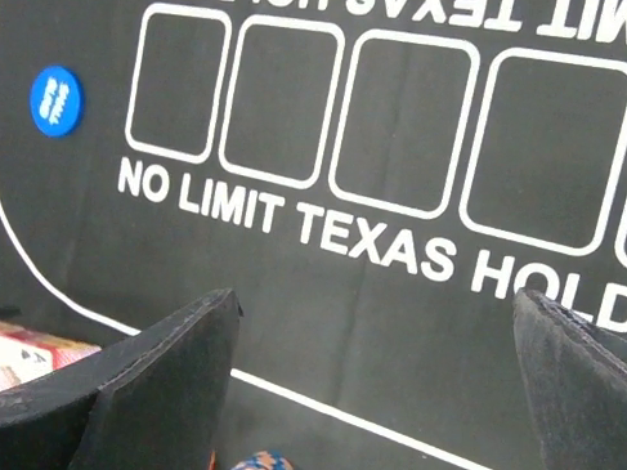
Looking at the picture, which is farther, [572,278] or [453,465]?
[453,465]

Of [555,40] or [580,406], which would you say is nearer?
[580,406]

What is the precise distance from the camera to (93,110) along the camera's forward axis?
40.9 cm

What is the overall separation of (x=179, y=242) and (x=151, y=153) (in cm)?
6.3

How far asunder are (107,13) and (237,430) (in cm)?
29.3

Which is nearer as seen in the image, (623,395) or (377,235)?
(623,395)

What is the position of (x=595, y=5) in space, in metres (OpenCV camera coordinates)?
(0.135, -0.110, 0.253)

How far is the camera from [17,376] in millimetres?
426

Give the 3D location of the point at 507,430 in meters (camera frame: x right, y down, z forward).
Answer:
(0.102, 0.103, 0.283)

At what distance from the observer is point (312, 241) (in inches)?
13.08

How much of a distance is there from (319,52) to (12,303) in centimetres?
31.4

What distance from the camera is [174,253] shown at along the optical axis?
38.2 centimetres

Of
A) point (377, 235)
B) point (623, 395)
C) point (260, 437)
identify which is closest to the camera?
point (623, 395)

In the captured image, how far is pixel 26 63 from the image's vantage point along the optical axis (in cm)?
43.8

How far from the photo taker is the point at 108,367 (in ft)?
0.310

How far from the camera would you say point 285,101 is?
33.6cm

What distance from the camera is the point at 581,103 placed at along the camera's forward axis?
0.848 feet

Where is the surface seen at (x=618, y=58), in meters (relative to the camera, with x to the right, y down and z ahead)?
(0.145, -0.084, 0.249)

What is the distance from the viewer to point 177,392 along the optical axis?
0.358ft

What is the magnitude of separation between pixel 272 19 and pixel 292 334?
0.619 feet

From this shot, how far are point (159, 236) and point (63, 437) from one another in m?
0.323

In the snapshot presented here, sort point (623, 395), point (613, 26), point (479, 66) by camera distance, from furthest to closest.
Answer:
point (479, 66)
point (613, 26)
point (623, 395)

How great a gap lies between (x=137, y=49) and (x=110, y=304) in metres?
0.176
